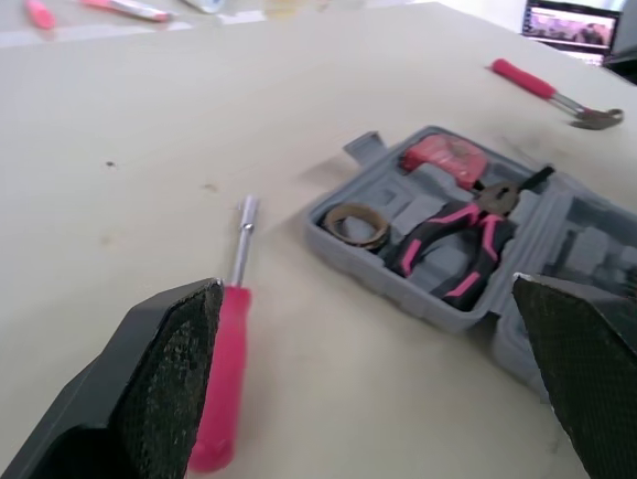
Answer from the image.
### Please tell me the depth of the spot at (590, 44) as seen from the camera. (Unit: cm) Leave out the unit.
96.8

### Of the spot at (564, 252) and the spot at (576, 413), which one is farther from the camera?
spot at (564, 252)

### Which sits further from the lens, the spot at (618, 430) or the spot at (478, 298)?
spot at (478, 298)

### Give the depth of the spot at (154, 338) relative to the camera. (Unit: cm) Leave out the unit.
6.8

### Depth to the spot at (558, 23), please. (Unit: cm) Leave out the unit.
95.4

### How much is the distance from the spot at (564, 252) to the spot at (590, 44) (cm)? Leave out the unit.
92.0

